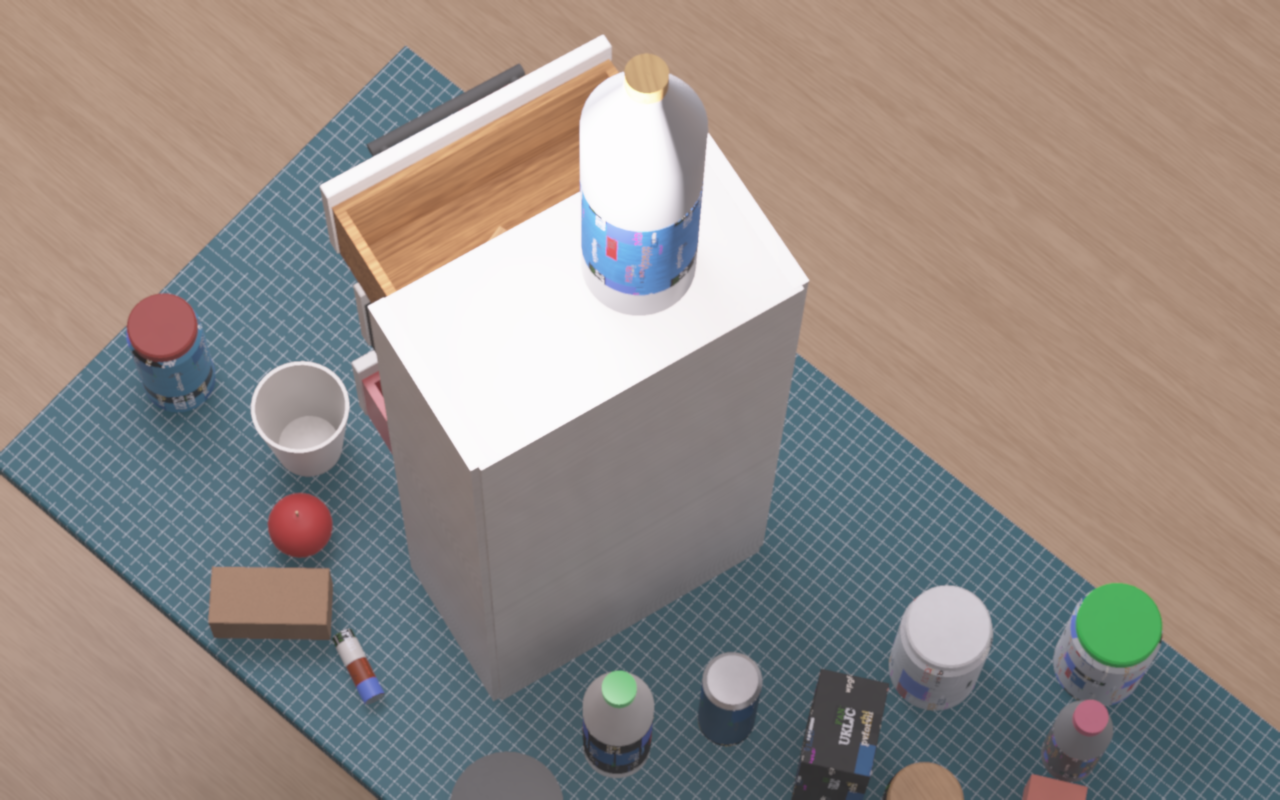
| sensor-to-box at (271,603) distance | 2.84m |
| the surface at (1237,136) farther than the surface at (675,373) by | 1.48m |
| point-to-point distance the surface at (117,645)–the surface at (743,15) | 1.10m |
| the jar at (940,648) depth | 2.74m |
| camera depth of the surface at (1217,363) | 3.70m |
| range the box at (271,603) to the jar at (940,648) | 0.61m |
